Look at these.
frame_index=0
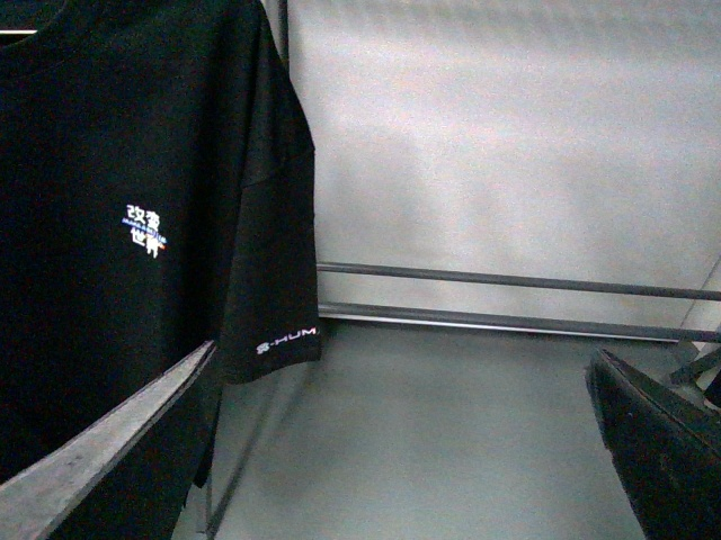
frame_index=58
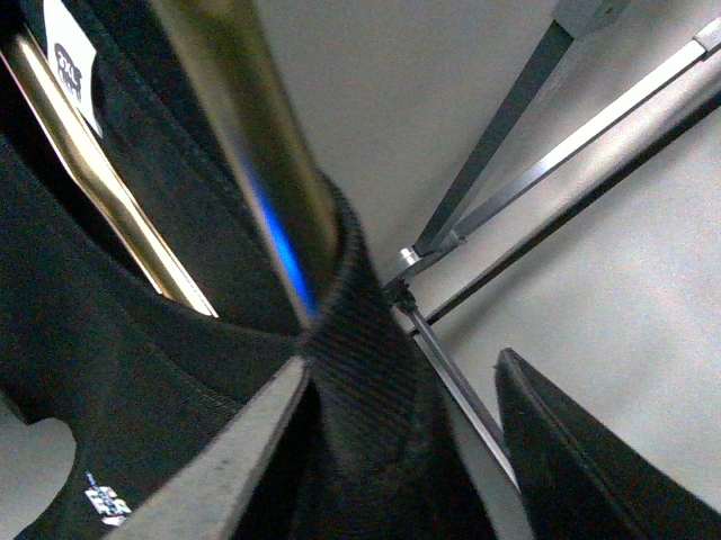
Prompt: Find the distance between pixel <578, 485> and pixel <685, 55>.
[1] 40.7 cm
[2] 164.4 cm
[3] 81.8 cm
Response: [3]

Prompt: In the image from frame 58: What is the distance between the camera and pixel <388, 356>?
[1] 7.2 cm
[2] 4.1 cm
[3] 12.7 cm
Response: [1]

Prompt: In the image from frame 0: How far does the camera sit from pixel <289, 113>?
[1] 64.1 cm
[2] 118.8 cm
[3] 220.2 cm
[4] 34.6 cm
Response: [4]

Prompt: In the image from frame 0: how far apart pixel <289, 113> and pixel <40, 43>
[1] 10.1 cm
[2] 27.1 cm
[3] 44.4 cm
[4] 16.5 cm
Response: [4]

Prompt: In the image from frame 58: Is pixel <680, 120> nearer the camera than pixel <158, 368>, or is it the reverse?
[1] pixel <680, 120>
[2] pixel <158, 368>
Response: [2]

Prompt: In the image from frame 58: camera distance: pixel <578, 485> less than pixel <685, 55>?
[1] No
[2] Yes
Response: [2]

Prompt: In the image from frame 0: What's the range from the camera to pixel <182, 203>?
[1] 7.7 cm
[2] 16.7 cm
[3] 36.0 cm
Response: [3]

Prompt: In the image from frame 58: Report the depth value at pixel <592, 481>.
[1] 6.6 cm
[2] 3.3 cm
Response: [1]

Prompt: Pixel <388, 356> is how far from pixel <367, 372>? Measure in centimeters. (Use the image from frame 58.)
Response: 0.5 cm.

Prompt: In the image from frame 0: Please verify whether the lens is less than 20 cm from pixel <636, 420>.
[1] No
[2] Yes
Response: [2]

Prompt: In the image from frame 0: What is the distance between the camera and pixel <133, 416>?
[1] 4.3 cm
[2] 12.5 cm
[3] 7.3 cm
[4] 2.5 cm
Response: [3]

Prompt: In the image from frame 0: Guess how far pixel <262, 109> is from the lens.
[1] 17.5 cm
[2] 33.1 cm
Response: [2]

